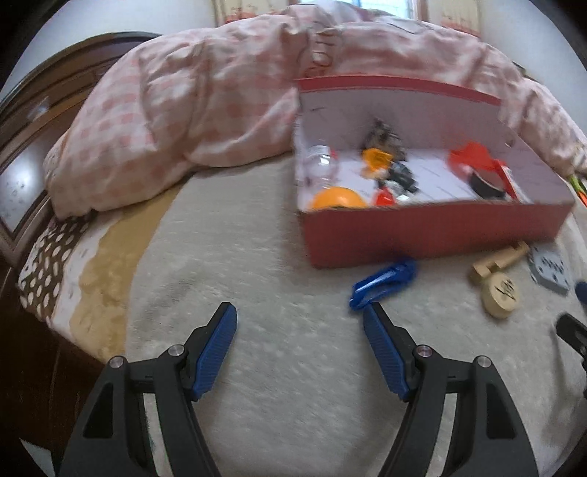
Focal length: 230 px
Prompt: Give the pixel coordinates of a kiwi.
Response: kiwi not visible

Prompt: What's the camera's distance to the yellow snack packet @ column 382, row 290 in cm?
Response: not in the image

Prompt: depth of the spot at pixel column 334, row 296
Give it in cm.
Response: 13.1

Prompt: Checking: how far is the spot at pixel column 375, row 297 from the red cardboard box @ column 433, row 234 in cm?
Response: 5.2

